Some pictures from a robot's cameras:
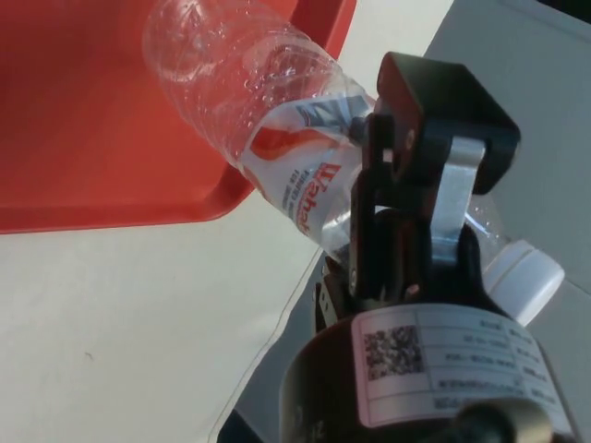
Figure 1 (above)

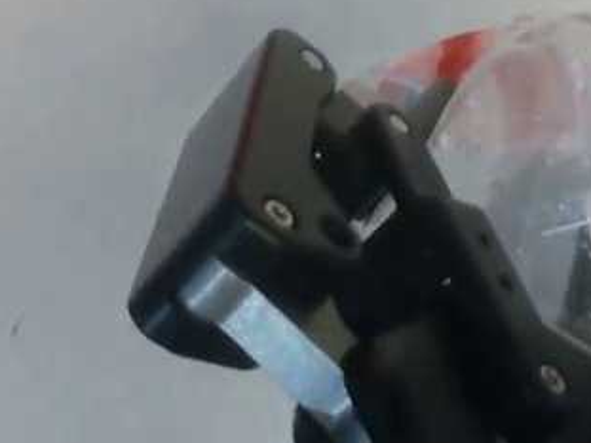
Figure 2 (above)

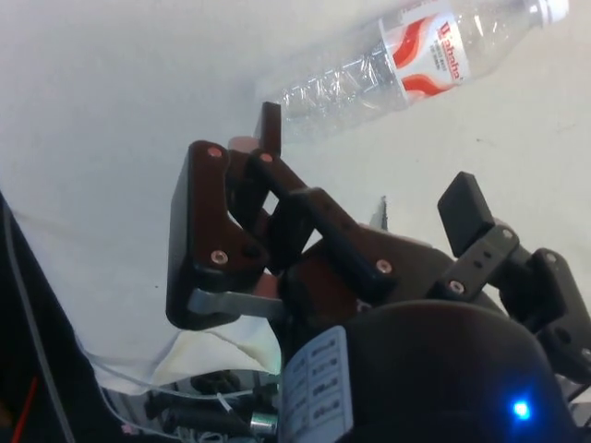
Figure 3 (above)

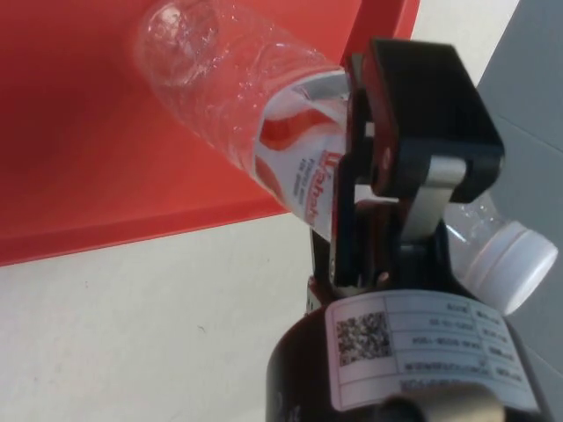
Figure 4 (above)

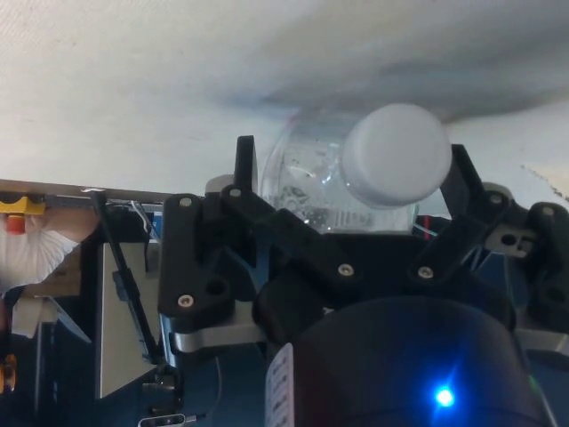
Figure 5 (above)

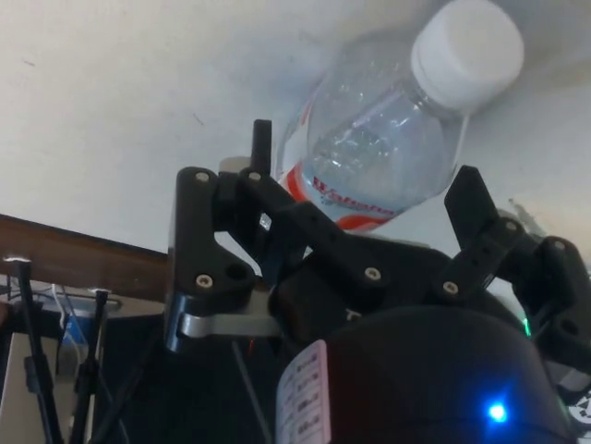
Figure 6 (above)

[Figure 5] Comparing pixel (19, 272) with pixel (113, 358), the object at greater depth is pixel (19, 272).
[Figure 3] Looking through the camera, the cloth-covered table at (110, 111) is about 488 mm away.
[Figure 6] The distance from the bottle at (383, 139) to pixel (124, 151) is 208 mm.
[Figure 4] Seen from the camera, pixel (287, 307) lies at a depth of 589 mm.
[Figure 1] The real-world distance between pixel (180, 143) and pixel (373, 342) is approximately 301 mm.
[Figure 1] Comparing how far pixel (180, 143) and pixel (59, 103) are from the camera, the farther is pixel (180, 143).
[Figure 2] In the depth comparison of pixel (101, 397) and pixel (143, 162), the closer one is pixel (143, 162).
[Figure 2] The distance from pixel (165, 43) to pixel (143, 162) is 67 mm.
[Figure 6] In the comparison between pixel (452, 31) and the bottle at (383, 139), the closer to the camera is pixel (452, 31).
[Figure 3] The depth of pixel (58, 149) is 517 mm.
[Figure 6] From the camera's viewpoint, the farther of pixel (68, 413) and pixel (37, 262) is pixel (68, 413).
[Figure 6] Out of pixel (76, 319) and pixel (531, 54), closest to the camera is pixel (531, 54).
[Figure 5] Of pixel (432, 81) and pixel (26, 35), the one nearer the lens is pixel (26, 35).
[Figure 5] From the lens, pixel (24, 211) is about 1165 mm away.
